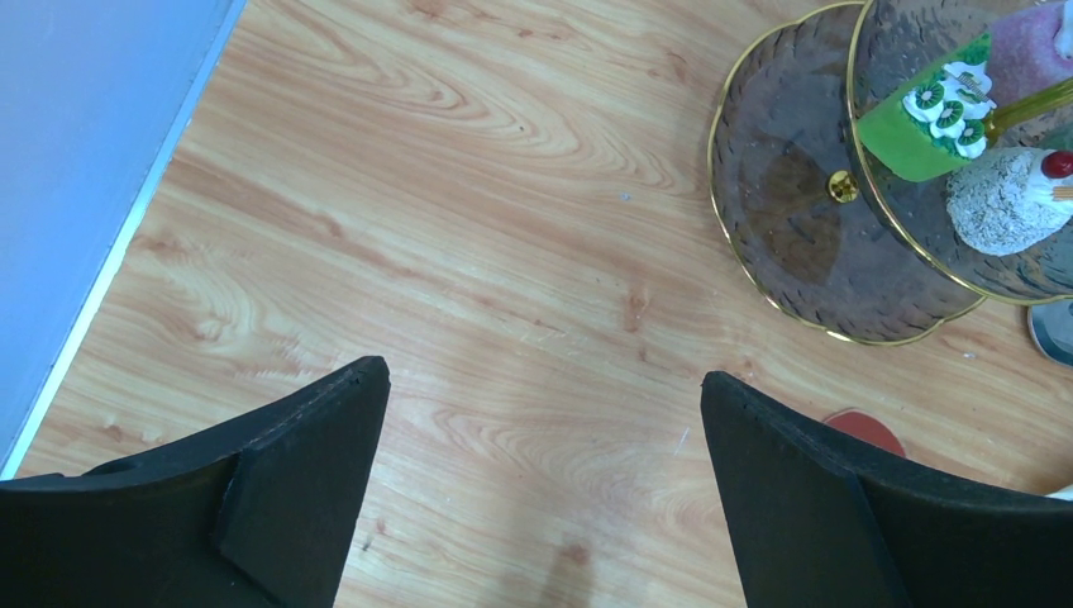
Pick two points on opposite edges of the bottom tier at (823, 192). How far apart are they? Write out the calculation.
Physical size ≈ 22.4 cm
Opposite edges: (761, 38), (884, 343)
Apparent size = √((884 - 761)² + (343 - 38)²) = 329 px
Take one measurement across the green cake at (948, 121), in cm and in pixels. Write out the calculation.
Physical size ≈ 4.7 cm
Opposite edges: (916, 76), (975, 159)
Apparent size = √((975 - 916)² + (159 - 76)²) = 102 px
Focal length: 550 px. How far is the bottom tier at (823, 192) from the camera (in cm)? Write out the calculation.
Depth = focal length × physical size / apparent size = 550 × 22.4 / 329 = 37.4 cm
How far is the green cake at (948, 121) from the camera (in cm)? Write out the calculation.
Depth = focal length × physical size / apparent size = 550 × 4.7 / 102 = 25.3 cm
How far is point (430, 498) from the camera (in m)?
0.359
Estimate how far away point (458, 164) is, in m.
0.374
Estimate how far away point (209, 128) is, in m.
0.356
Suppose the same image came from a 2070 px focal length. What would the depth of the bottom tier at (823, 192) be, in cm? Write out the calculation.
Depth = focal length × physical size / apparent size = 2070 × 22.4 / 329 = 140.9 cm
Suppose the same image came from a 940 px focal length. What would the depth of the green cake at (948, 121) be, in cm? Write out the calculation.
Depth = focal length × physical size / apparent size = 940 × 4.7 / 102 = 43.3 cm
